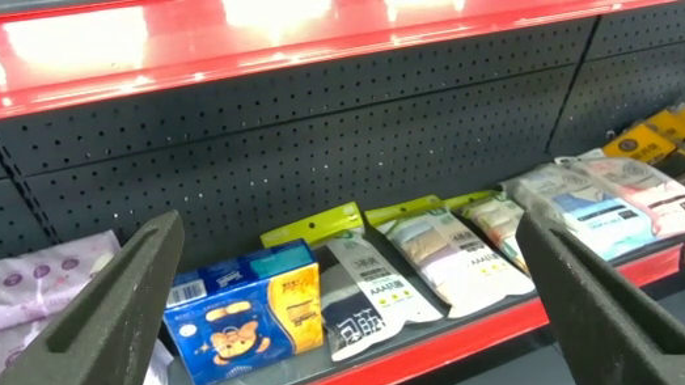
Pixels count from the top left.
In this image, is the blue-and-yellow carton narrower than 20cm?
yes
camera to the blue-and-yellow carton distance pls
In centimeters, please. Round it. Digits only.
45
